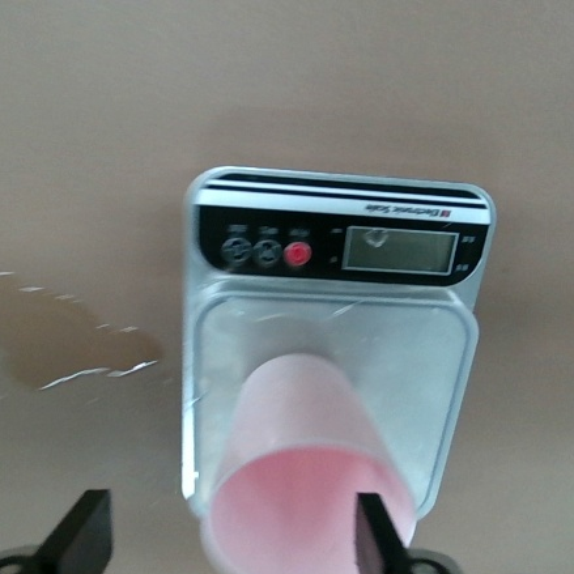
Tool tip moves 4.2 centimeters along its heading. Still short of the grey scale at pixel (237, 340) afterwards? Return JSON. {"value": true}
